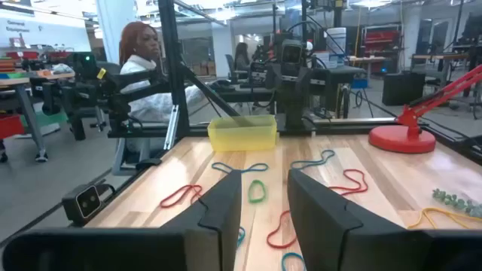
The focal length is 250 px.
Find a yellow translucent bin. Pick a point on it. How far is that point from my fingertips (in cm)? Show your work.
Where the fingertips would meet: pixel (266, 178), depth ≈ 10.9 cm
Yellow translucent bin: pixel (245, 132), depth ≈ 64.5 cm
Ahead = object depth - fingertip depth = 64.5 - 10.9 = 53.6 cm
Right of the fingertips ≈ -0.4 cm
Down from the fingertips ≈ -2.9 cm
Distance = √(ahead² + right² + down²) = √(53.6² + (-0.4)² + (-2.9)²) = 53.7 cm
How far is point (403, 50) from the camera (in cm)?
403.9
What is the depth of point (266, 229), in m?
0.362
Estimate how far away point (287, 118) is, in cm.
74.8
